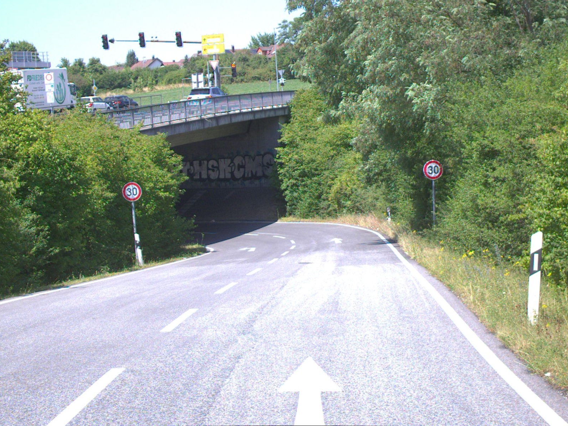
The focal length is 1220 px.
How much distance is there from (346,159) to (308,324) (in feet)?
177

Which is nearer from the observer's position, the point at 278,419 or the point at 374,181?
the point at 278,419

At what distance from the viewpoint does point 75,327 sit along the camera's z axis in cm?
1470

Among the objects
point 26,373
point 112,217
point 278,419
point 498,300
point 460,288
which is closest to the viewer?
point 278,419

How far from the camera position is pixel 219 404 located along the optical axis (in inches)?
351

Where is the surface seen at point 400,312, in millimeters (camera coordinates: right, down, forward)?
(1501, 1266, 15651)

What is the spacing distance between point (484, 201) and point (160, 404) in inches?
606

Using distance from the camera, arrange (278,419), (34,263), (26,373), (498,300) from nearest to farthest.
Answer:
(278,419)
(26,373)
(498,300)
(34,263)

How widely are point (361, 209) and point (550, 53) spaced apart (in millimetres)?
38310

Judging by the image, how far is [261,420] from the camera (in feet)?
27.4

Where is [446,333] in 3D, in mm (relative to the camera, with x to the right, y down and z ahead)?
(1763, 1302, 13208)

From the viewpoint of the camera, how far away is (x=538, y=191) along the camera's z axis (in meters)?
19.2

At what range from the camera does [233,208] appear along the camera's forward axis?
3011 inches

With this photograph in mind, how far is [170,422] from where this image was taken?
8339 mm

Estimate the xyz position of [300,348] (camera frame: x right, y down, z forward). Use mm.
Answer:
(168, 1361, 12345)

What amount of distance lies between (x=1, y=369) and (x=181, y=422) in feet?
10.7

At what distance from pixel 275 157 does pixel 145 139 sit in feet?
112

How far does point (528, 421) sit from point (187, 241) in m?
40.7

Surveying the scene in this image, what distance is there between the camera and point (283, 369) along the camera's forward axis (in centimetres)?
1084

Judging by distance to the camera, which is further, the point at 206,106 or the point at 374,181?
the point at 206,106

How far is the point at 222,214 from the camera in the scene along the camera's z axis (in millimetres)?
76325

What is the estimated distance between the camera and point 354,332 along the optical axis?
1361cm

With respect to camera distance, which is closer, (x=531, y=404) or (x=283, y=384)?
(x=531, y=404)
